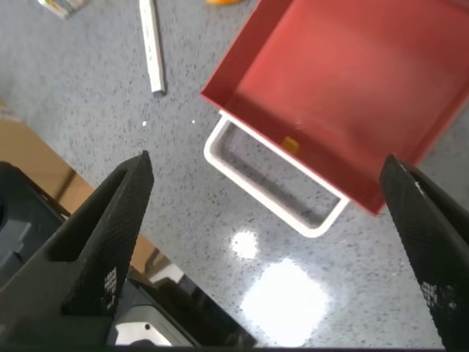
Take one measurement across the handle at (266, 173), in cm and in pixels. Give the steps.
Physical size ≈ 14.9 cm
Edges: (211, 134), (333, 221)
Size in the image = sqrt((333 - 211)^2 + (221 - 134)^2) = 150 px
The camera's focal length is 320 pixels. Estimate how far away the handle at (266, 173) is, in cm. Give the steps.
Depth = focal length * physical size / size in the image = 320 * 14.9 / 150 = 31.8 cm
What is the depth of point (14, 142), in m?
1.02
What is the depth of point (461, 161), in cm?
28.9
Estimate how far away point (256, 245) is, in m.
0.34
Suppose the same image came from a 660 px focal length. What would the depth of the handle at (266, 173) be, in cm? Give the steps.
Depth = focal length * physical size / size in the image = 660 * 14.9 / 150 = 65.6 cm
